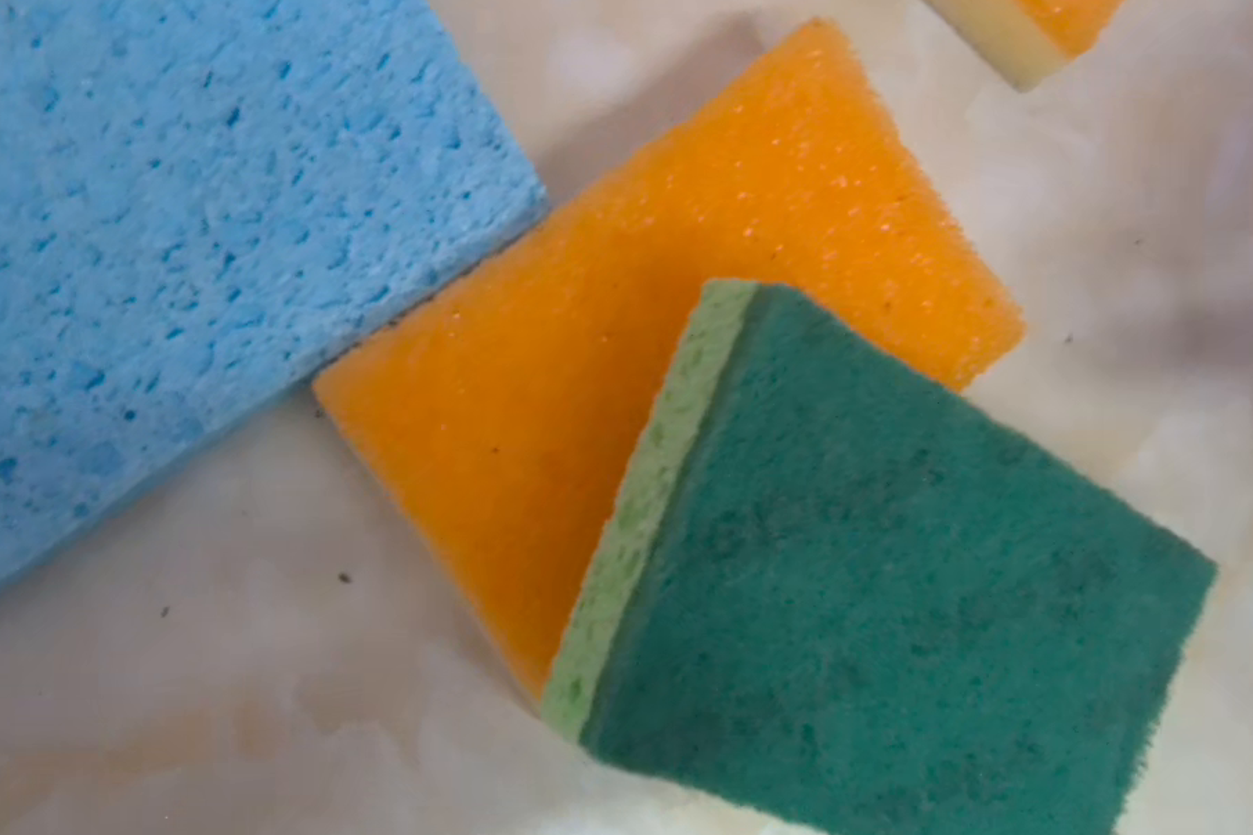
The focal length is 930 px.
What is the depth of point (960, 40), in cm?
20.4
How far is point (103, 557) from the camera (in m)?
0.157
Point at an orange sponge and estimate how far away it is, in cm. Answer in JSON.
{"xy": [495, 401], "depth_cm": 15.4}
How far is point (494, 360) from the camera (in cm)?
15.5
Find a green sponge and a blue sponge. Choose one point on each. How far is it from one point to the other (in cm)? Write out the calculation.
Green sponge: at (883, 626), depth ≈ 14.7 cm
Blue sponge: at (25, 246), depth ≈ 14.5 cm
Gap across the image ≈ 14.6 cm
Depth gap = 14.7 − 14.5 = 0.2 cm
Total distance = √(gap across the image² + depth gap²) = √(14.6² + 0.2²) = 14.6 cm
